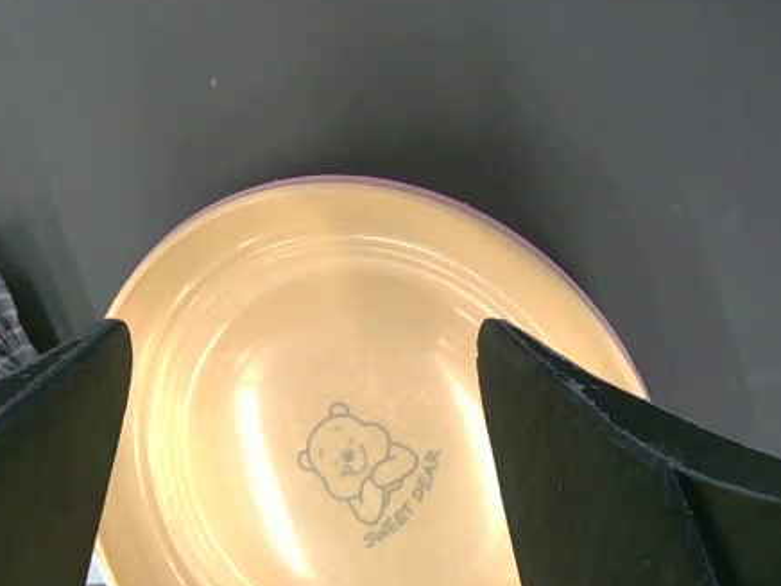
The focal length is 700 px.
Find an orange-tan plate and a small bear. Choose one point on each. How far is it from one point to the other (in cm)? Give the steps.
Orange-tan plate: at (303, 506), depth ~ 25.2 cm
Small bear: at (353, 456), depth ~ 24.3 cm
Gap across the image ~ 2.7 cm
Depth gap = 25.2 - 24.3 = 0.9 cm
Total distance = sqrt(gap across the image**2 + depth gap**2) = sqrt(2.7**2 + 0.9**2) = 2.8 cm
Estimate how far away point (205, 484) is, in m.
0.260
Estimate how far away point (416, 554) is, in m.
0.240
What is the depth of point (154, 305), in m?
0.246
